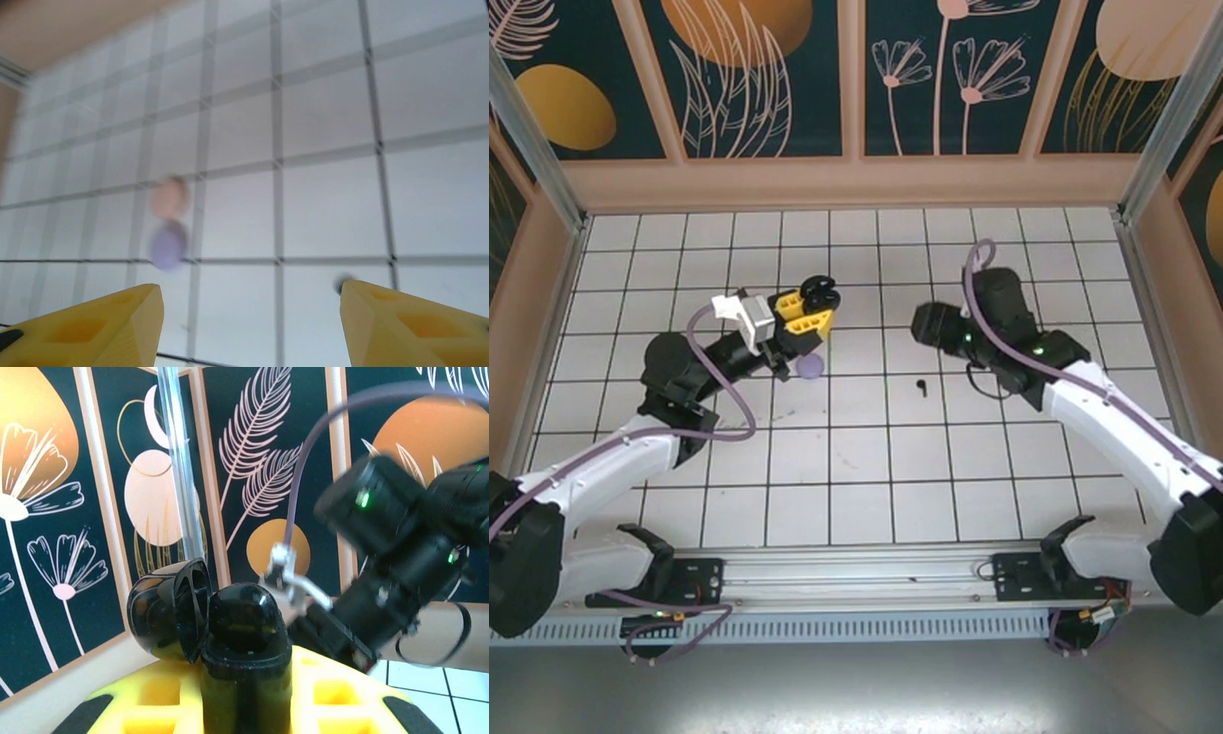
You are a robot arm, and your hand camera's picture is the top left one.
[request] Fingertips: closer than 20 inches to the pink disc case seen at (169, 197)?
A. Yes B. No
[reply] A
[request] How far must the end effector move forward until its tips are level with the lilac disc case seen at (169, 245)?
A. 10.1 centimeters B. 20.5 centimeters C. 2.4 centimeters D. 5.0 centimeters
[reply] B
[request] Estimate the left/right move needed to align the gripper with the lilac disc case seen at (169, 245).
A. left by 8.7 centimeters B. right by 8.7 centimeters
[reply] A
